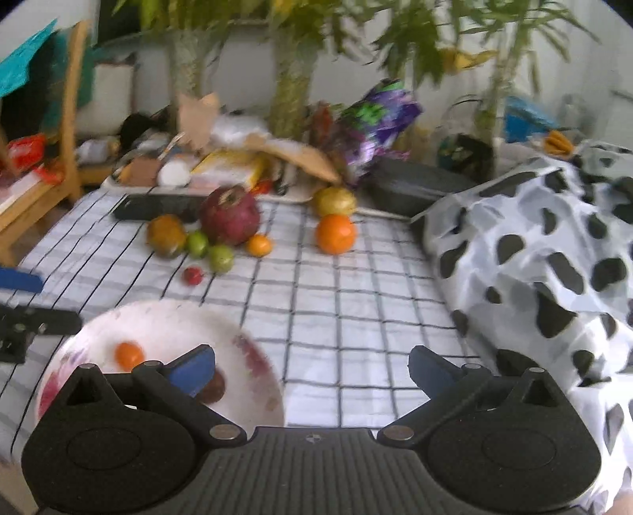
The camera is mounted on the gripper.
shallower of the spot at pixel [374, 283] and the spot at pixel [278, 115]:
spot at pixel [374, 283]
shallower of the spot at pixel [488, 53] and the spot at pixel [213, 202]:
spot at pixel [213, 202]
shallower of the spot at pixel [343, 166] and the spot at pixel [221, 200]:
spot at pixel [221, 200]
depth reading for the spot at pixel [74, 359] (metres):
0.186
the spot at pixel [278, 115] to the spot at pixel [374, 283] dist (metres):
0.397
